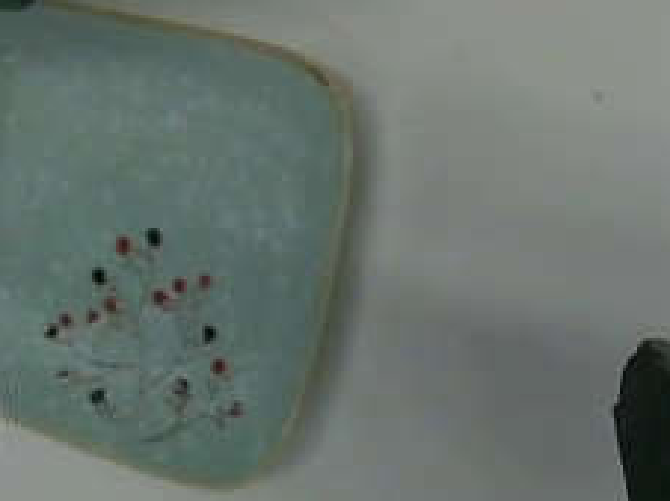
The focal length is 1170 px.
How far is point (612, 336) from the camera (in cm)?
30.8
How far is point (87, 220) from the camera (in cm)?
36.1
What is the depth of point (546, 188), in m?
0.316
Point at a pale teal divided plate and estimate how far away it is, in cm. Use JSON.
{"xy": [90, 194], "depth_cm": 36.1}
